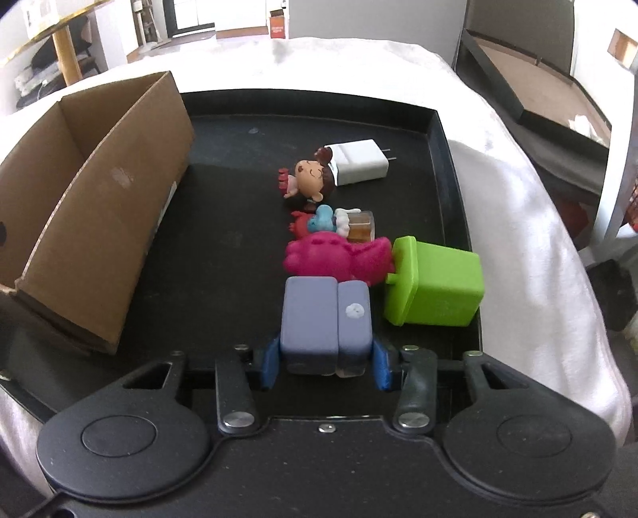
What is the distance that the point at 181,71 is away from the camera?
0.402 metres

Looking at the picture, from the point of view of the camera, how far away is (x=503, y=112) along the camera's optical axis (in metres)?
0.373

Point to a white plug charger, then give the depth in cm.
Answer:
(361,161), 21.6 cm

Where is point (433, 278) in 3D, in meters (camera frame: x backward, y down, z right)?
(-0.133, 0.007, 0.050)

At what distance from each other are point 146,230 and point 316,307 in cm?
12.6

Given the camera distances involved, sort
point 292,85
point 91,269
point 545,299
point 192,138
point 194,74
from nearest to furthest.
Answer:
point 91,269
point 545,299
point 192,138
point 292,85
point 194,74

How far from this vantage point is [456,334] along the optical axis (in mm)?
151

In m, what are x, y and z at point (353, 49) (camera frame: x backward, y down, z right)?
(-0.436, -0.387, 0.047)

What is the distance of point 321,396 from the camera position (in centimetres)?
13.9

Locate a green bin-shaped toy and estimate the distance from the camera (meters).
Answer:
[437,281], 0.133 meters

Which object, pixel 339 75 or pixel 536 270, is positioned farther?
pixel 339 75

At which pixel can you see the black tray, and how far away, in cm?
[444,167], 21.4 cm

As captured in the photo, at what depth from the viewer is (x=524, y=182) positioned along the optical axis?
0.759ft

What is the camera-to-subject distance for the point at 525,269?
0.176 metres

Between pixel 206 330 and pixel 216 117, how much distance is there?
0.232m

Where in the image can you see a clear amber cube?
(361, 227)

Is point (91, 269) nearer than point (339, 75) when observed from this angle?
Yes

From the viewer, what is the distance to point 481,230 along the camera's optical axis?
0.196 meters

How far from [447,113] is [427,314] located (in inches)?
11.08

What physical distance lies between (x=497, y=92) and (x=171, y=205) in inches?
20.28

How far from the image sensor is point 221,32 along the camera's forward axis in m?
1.722

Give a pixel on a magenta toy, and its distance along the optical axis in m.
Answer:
(339, 257), 0.148 m

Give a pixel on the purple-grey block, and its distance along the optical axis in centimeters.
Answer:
(325, 325), 11.0 centimeters
